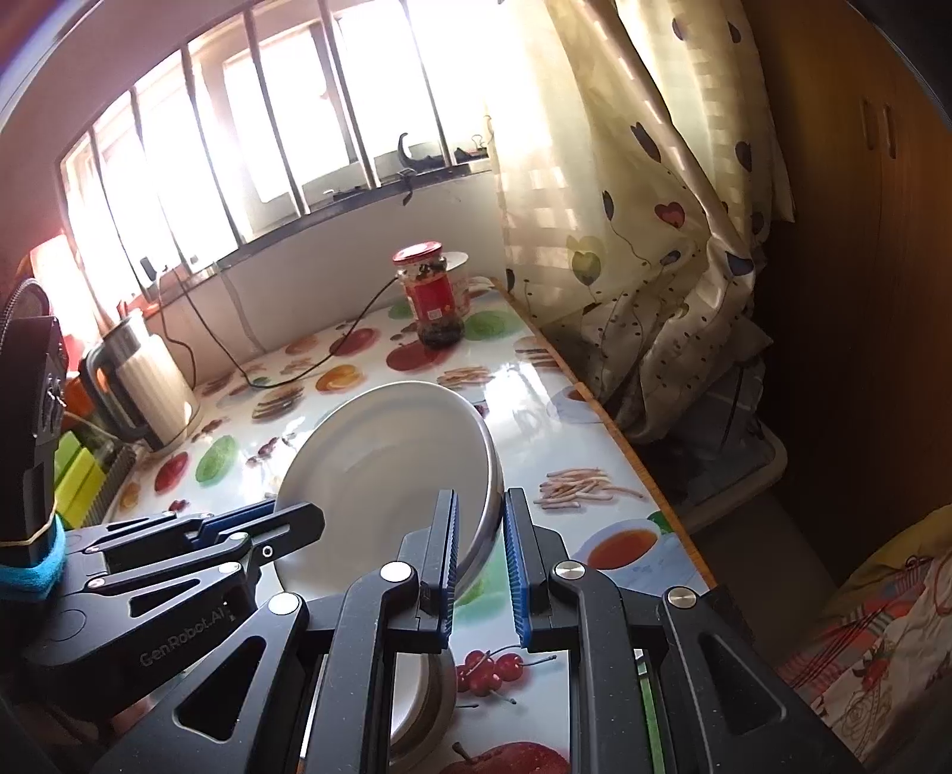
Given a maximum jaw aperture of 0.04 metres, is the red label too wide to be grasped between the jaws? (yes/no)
Yes.

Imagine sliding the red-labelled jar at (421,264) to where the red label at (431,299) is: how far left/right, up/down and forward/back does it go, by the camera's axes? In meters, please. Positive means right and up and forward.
0.010, -0.037, 0.030

